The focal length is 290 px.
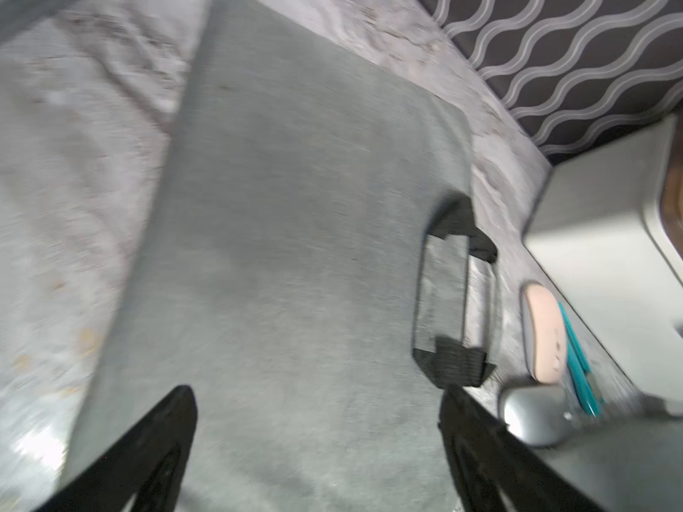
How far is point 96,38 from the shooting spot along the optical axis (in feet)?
0.682

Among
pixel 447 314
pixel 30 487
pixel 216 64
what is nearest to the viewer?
pixel 30 487

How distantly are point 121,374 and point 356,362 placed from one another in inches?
6.76

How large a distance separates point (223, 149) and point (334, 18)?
0.214m

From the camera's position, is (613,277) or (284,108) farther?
(613,277)

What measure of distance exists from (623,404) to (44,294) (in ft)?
2.251

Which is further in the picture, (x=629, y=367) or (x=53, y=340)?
(x=629, y=367)

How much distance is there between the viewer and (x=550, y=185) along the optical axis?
43.1 cm

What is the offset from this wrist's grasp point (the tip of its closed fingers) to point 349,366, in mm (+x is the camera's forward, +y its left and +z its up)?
(141, -13, -36)

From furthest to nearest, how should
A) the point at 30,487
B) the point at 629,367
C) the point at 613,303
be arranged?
the point at 629,367, the point at 613,303, the point at 30,487

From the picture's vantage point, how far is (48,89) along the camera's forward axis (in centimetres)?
19.0

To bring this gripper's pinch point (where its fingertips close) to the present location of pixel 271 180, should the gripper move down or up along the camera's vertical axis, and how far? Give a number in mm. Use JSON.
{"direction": "up", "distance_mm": 107}

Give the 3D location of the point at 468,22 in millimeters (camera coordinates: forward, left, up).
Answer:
(423, -184, 320)

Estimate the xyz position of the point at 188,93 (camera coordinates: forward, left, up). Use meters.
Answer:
(0.229, 0.130, 0.128)

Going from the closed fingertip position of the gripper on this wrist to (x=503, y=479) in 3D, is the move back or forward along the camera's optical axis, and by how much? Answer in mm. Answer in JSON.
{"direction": "back", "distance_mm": 26}

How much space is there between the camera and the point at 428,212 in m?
0.325

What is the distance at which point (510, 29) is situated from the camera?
1.341 feet

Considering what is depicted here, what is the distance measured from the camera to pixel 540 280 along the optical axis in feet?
1.356

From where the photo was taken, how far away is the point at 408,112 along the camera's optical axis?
346 millimetres

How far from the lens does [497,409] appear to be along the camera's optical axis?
0.344m

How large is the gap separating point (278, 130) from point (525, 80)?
41.0 cm

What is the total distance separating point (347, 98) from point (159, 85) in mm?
175

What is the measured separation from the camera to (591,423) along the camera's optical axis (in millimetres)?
416

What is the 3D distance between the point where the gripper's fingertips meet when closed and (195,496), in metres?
0.179

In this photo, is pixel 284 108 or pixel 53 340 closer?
pixel 53 340

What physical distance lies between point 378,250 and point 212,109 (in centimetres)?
18.5

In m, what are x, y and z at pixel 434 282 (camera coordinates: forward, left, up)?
(0.312, -0.097, -0.026)
